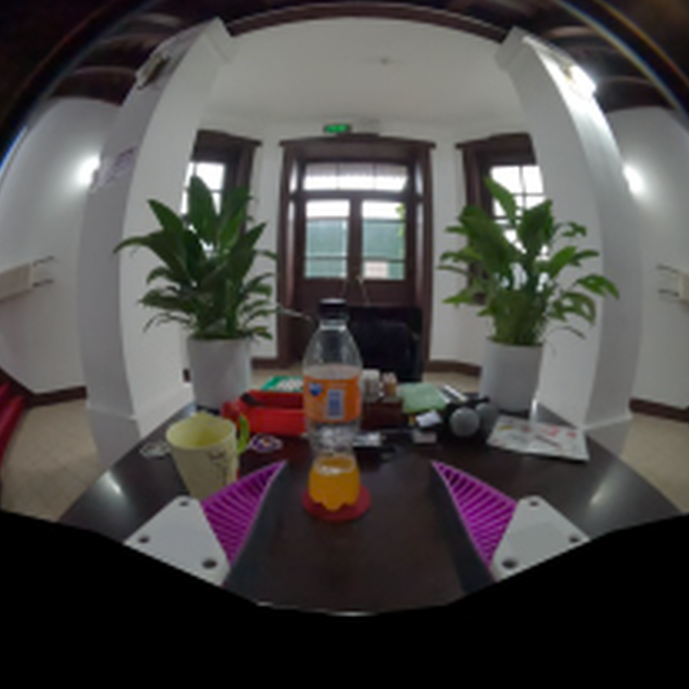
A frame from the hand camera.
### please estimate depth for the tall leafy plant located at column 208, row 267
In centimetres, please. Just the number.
47.6

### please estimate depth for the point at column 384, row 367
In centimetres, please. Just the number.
109.6

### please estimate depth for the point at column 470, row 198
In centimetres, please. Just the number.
307.0

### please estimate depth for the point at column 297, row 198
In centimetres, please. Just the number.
357.5

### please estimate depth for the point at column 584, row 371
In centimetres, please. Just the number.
97.3

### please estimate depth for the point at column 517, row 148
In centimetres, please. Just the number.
241.9

